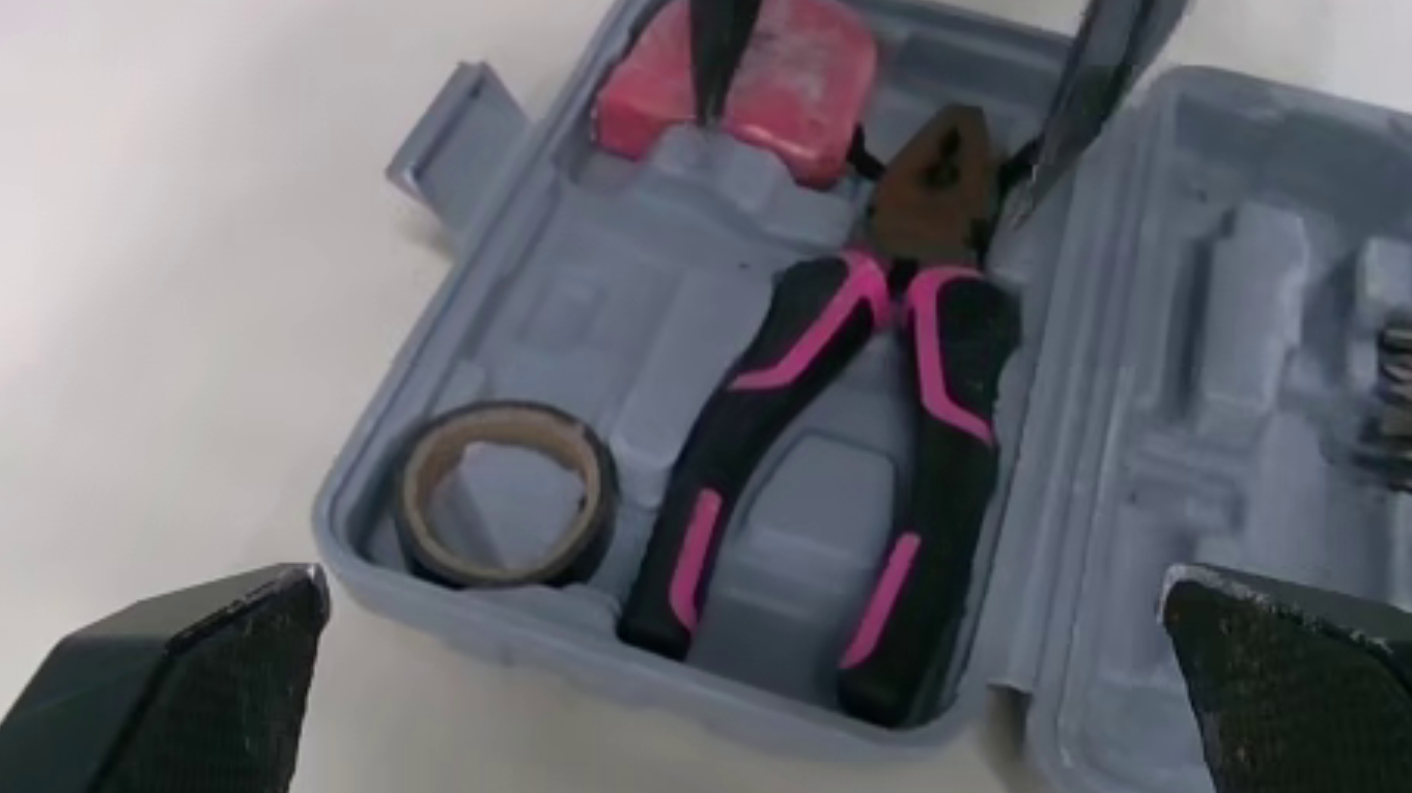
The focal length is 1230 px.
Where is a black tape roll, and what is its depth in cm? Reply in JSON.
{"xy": [505, 421], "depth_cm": 23.8}
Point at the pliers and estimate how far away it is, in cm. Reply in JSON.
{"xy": [906, 278], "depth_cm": 26.0}
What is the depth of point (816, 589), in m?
0.226
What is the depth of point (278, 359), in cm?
25.8
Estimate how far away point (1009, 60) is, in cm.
30.1
